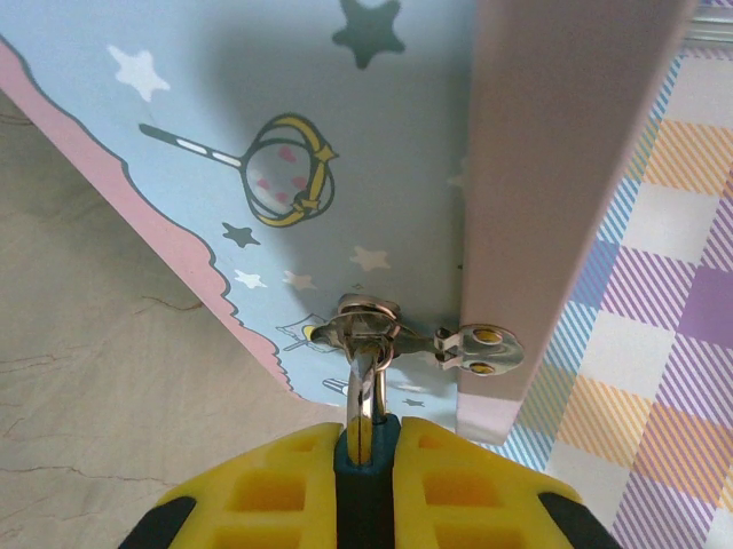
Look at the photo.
Operator: Please compare the pale blue tin at (344, 137) and the spot at pixel (91, 222) and say which is nearer to the camera.
Robot: The pale blue tin at (344, 137).
Operator: In this picture, how far from the camera is the small teal padlock at (367, 492) in cm?
Robot: Roughly 7.4 cm.
Operator: How much further from the camera does the spot at pixel (91, 358) appear to be than the spot at pixel (86, 50) in cm?
Robot: Roughly 6.8 cm.
Operator: How far do you reckon the small teal padlock at (367, 492) is from the pale blue tin at (344, 137) in cm?
Robot: Roughly 5.6 cm.
